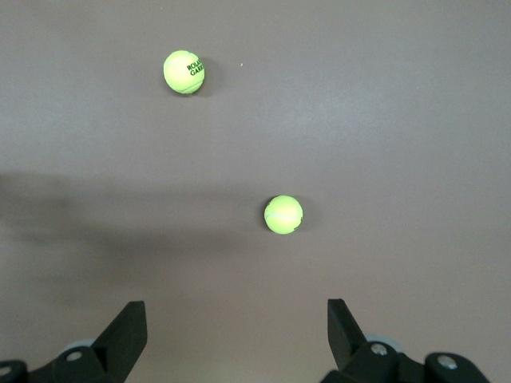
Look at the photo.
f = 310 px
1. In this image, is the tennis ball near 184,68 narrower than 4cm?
No
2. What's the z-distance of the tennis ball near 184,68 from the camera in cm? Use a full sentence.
The z-distance from the camera to the tennis ball near 184,68 is 49.5cm.
